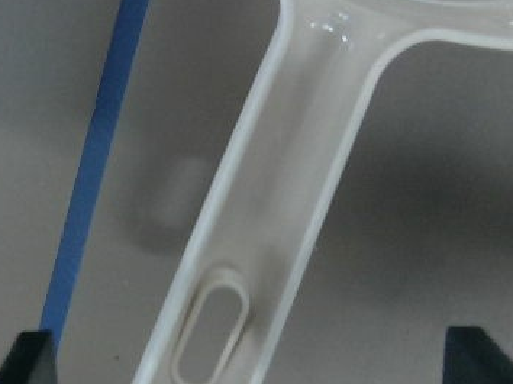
Prompt: How much more must the gripper move forward for its fingers to be level with the handle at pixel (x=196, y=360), in cm?
Response: 10.0 centimetres.

Prompt: The handle, left or right of the fingertips, and how much, in cm?
Response: Left: 1.5 centimetres.

Prompt: In the gripper's camera frame: up or down to point at the handle?
Response: Down.

